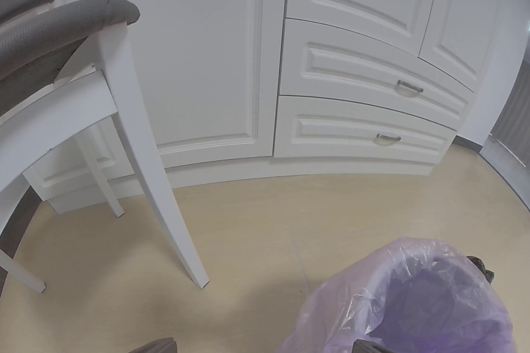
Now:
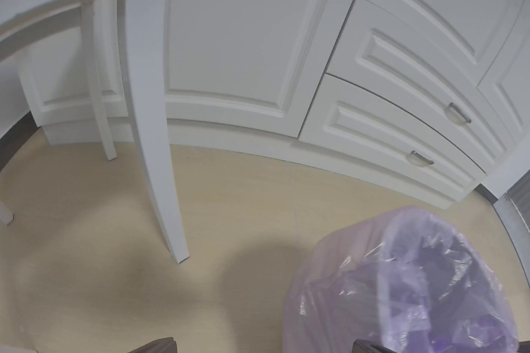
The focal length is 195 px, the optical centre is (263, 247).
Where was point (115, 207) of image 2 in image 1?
[137, 255]
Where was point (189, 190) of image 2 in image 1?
[194, 226]
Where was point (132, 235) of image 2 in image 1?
[158, 275]
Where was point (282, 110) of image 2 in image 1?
[253, 137]
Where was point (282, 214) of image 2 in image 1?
[276, 225]
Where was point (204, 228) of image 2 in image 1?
[215, 254]
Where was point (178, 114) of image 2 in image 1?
[169, 163]
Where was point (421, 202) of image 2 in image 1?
[403, 175]
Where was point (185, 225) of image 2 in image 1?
[199, 256]
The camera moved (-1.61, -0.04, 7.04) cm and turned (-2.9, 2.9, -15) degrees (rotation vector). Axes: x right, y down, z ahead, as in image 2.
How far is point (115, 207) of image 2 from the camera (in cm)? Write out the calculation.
Same point in image 1: (137, 255)
Lens distortion: too large to triangulate
Depth by eye ≈ 34.6 cm
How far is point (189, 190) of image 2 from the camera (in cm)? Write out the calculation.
Same point in image 1: (194, 226)
Lens distortion: small
Corrected for the turn = (194, 226) rotated by (2.9, -2.9, 15) degrees = (191, 197)
Parallax in y = 197 - 190 = 7 px, too small to triangulate
Depth by eye ≈ 41.0 cm
